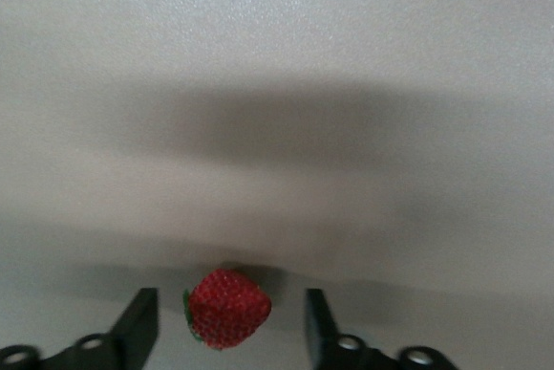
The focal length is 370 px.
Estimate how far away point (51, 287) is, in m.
0.174
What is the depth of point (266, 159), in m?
0.150
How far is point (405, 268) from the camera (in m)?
0.162
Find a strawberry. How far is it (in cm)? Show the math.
Pixel: (226, 307)
Opposite edges: (192, 333), (256, 284)
Size in the image = √((256 - 192)² + (333 - 284)²) = 81 px
Actual size ≈ 3.3 cm
Depth = focal length · actual size / size in the image = 370 · 3.3 / 81 = 15.1 cm
